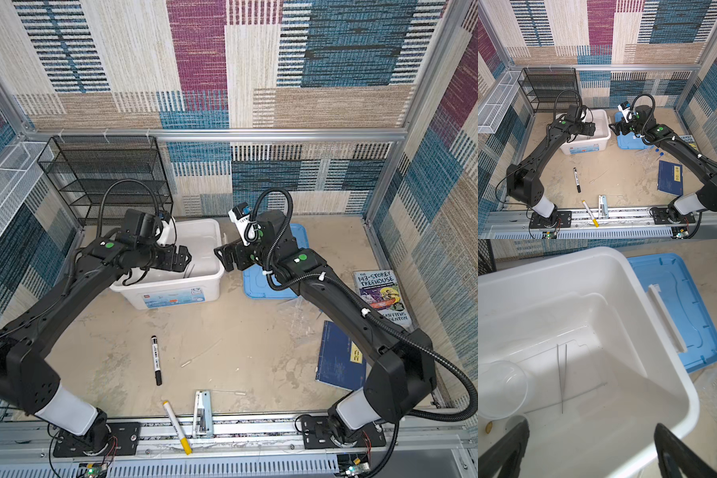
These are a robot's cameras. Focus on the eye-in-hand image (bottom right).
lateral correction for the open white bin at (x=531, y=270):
Left by 6.6 cm.
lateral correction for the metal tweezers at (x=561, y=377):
Left by 6.3 cm.
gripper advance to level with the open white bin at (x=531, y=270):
12.0 cm.
